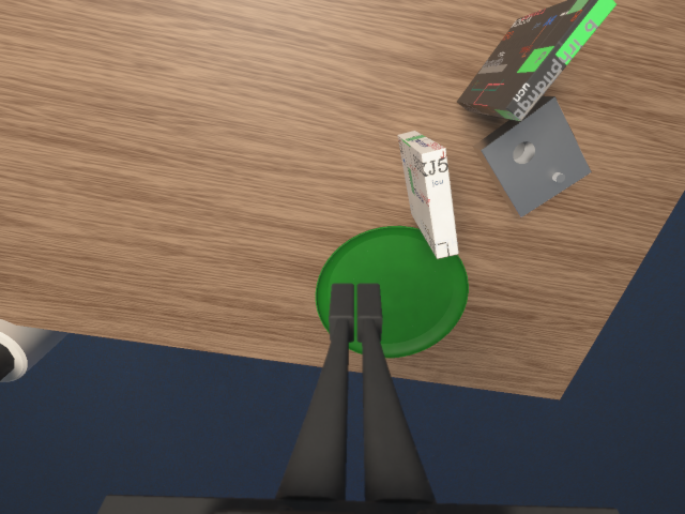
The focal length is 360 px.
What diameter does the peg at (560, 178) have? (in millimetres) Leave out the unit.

9

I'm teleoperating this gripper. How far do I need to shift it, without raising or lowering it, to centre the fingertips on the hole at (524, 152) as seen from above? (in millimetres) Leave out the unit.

174

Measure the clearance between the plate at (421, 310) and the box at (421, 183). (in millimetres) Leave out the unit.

10

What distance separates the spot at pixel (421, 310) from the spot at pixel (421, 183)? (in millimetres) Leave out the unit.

205

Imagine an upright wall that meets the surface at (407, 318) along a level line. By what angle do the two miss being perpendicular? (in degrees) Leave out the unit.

0

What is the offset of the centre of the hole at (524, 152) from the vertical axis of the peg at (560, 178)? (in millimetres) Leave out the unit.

44

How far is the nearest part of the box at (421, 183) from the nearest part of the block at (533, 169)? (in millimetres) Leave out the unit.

55

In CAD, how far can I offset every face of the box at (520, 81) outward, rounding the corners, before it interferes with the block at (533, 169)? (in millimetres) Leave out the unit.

33

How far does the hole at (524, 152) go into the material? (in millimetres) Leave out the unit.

21

